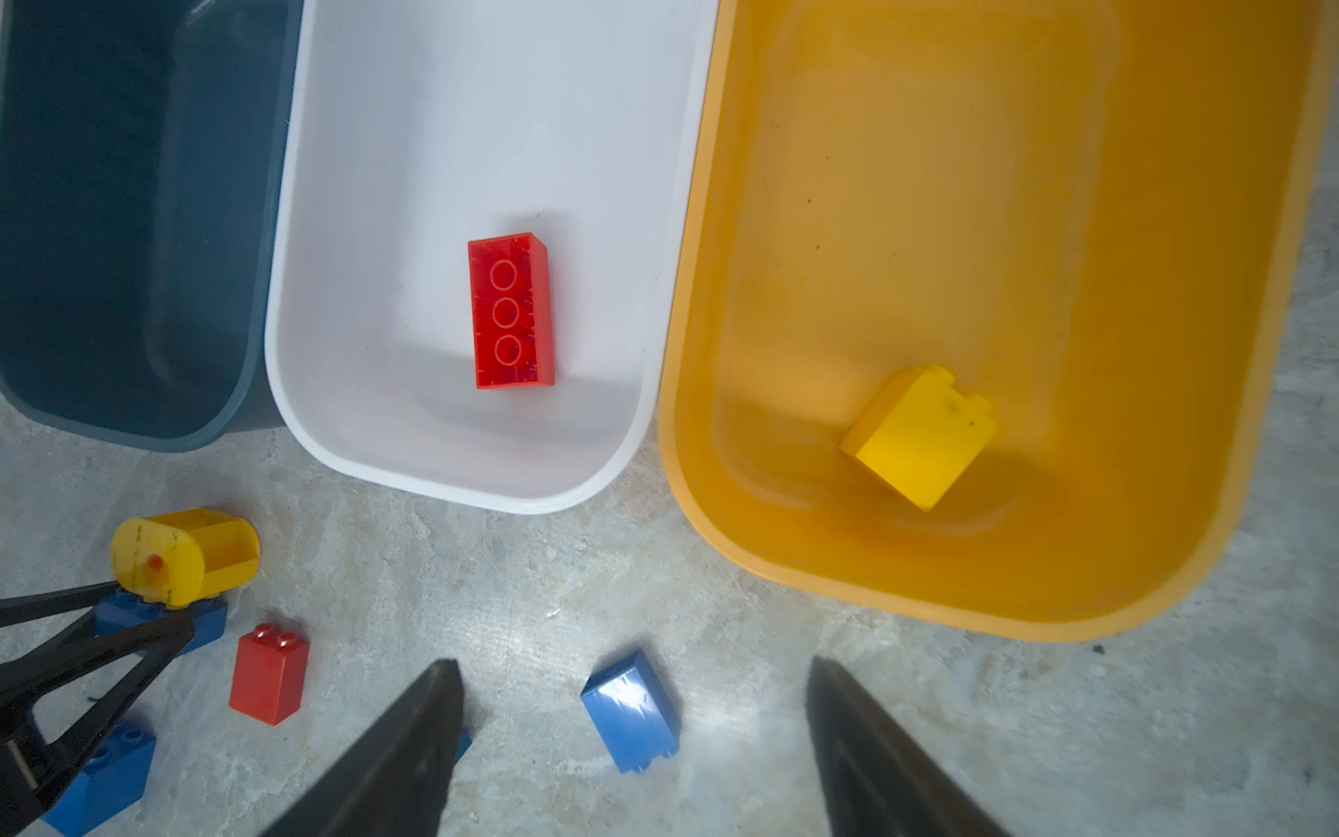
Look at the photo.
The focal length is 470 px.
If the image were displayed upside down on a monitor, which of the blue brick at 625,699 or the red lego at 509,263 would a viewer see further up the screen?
the blue brick
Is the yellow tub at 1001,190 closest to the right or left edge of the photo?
right
